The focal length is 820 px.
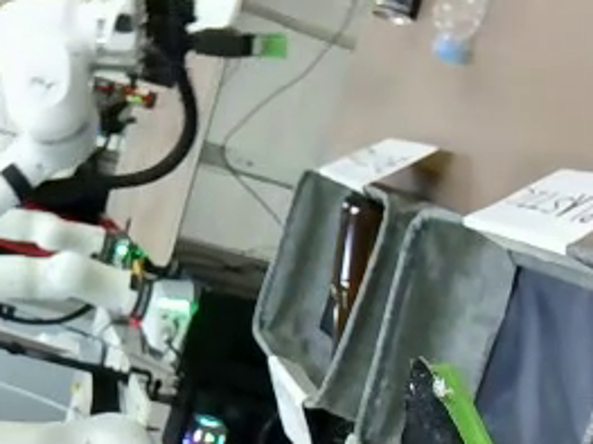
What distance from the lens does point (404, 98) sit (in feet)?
2.776

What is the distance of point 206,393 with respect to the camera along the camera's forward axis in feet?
6.050

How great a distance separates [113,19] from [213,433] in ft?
4.066

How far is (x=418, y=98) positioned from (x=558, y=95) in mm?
223

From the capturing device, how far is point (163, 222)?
1.898 m

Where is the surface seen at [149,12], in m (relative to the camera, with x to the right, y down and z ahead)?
(-0.150, -0.222, 0.841)

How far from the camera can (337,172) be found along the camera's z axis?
0.809 metres

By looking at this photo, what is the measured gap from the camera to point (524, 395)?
0.574 m

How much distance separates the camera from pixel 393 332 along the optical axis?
62.6 centimetres

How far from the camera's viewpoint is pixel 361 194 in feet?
2.463

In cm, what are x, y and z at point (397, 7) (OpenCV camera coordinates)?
(11.4, -22.8, 86.4)

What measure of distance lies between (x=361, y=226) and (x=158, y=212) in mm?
1244

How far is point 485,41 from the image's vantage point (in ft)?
2.356

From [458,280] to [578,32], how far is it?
21.2 centimetres

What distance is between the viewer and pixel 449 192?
73.6 cm

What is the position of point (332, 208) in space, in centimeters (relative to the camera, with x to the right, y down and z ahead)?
(3.8, -1.4, 84.5)
